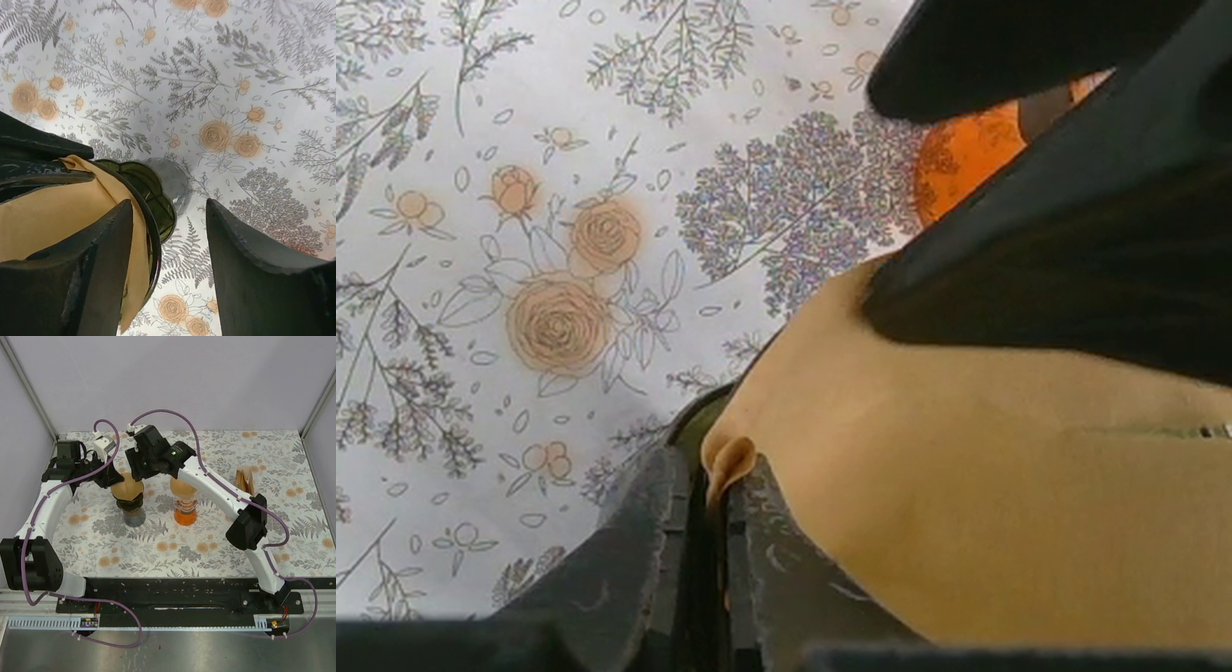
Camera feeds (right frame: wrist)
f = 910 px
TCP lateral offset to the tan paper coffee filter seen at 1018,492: 53 millimetres to the right
